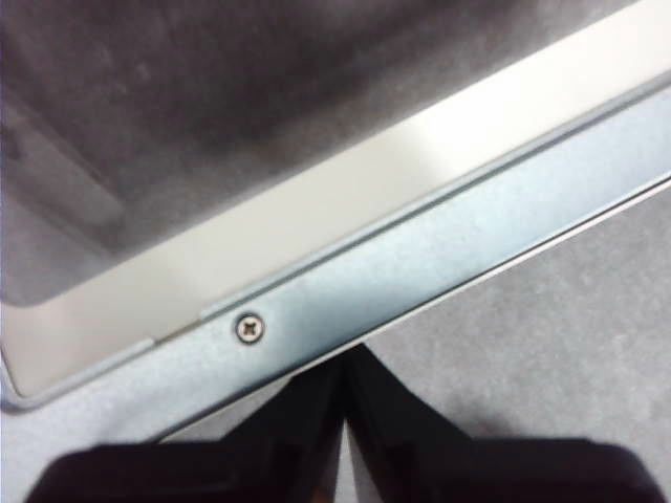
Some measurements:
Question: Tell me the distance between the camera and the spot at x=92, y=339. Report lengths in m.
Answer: Approximately 0.129 metres

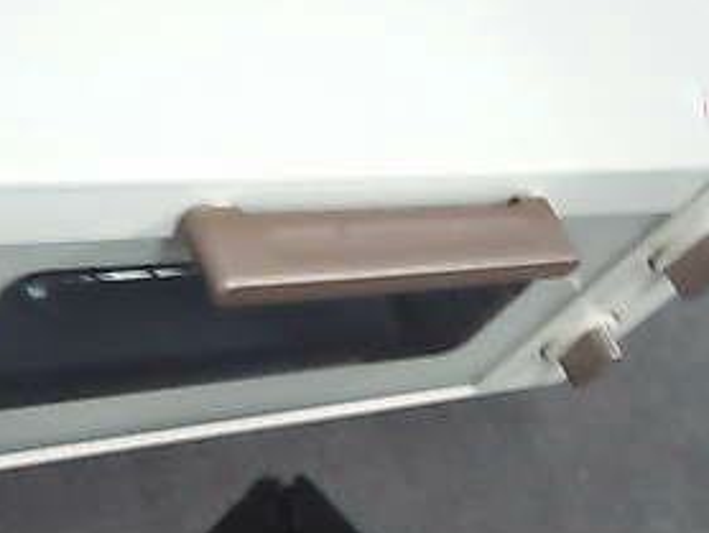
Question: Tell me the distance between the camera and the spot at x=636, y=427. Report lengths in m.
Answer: Approximately 0.634 metres

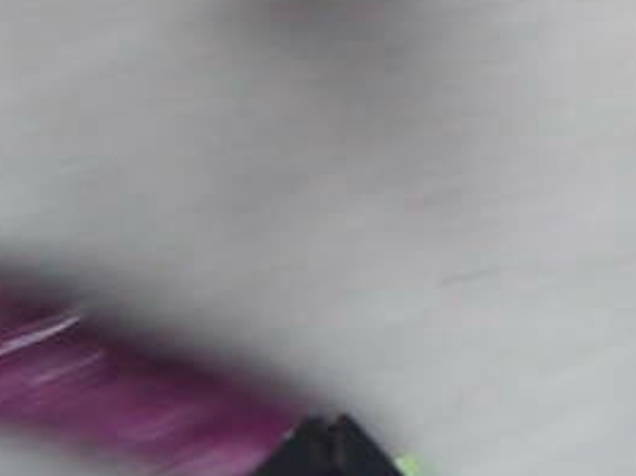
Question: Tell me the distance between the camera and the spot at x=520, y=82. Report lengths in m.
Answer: Approximately 0.328 metres

